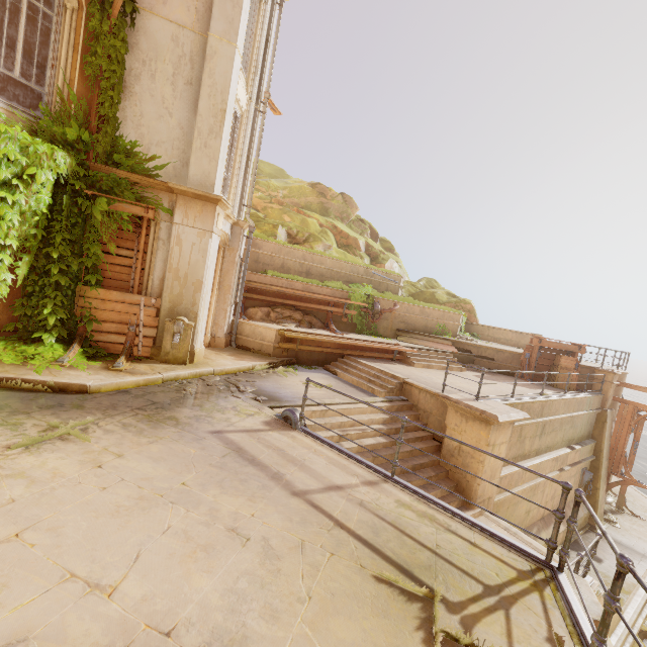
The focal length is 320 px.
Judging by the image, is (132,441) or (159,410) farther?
(159,410)

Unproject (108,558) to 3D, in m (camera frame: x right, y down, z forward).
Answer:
(-1.88, 2.06, 2.84)

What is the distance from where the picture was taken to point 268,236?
60.4ft

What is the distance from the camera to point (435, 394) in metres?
9.36

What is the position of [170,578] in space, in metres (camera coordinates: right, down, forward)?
(-1.30, 2.17, 2.76)

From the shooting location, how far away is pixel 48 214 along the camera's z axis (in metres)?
7.16

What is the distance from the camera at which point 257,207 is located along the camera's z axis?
24.6 m

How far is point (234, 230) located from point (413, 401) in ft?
27.0

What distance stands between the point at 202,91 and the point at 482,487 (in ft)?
39.7

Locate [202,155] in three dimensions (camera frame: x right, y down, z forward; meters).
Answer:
(-3.15, -4.39, 8.43)

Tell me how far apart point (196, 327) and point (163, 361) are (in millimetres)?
1208

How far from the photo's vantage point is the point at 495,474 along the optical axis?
26.8ft

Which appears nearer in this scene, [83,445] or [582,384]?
[83,445]

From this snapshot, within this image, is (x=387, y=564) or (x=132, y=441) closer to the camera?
(x=387, y=564)

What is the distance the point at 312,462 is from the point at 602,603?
8123mm

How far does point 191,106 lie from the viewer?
8.33 m

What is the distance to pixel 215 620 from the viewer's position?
2.49 meters

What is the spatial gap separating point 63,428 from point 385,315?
1374 centimetres

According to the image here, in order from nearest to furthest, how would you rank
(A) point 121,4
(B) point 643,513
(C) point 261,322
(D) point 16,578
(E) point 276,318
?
(D) point 16,578, (A) point 121,4, (C) point 261,322, (E) point 276,318, (B) point 643,513

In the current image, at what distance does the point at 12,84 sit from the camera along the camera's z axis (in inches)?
420

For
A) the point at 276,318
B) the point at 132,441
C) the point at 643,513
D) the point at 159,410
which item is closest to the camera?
the point at 132,441

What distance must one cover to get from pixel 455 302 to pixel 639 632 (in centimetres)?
1643

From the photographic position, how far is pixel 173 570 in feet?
9.30
